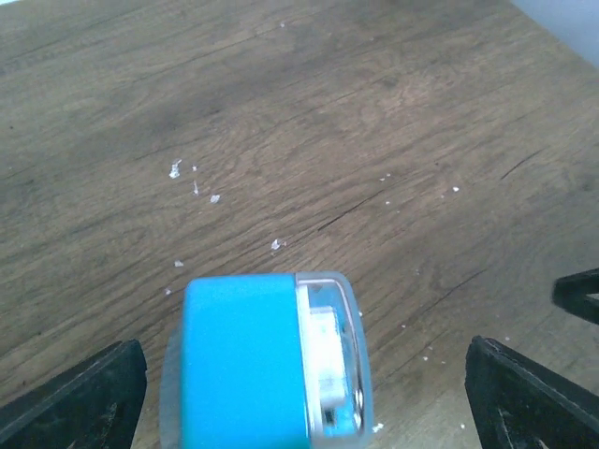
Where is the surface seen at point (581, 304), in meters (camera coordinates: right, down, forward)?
(0.143, 0.039, 0.186)

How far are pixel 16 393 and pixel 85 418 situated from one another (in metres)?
0.230

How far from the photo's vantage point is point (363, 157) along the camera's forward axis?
0.348 metres

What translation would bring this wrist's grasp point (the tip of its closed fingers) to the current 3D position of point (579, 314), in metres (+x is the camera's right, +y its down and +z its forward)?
(0.144, 0.011, 0.094)

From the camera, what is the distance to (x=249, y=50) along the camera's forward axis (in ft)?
1.302

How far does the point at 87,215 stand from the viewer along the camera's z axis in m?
0.295

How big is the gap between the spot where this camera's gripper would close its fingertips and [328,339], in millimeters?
23

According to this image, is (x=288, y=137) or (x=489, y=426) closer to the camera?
(x=489, y=426)

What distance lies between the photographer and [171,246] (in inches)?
11.43

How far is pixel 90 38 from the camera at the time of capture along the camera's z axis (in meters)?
0.381

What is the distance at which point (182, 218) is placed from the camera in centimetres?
30.2

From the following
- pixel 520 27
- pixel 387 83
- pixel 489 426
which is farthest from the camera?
pixel 520 27

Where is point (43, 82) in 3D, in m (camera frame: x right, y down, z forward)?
(-0.251, -0.140, 0.350)

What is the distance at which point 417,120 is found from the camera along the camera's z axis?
37.7 centimetres

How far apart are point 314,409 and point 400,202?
0.280m

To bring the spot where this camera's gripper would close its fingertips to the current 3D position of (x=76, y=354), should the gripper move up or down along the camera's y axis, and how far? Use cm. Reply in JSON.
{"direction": "down", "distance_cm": 5.2}

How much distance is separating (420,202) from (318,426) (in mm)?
290

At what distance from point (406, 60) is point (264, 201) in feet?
0.810

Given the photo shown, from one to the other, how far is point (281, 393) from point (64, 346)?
24.7 centimetres

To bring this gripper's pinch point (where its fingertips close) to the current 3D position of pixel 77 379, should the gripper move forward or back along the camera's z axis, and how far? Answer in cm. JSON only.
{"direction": "back", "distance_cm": 2.6}

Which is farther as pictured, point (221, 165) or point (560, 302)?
point (221, 165)

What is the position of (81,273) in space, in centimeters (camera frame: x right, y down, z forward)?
(-16.7, 3.5, 27.4)

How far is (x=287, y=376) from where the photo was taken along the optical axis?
0.072 metres

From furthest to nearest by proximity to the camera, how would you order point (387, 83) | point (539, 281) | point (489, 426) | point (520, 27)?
1. point (520, 27)
2. point (387, 83)
3. point (539, 281)
4. point (489, 426)

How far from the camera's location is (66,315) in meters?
0.260

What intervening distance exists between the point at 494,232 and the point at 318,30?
0.296 metres

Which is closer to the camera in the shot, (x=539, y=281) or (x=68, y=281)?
(x=68, y=281)
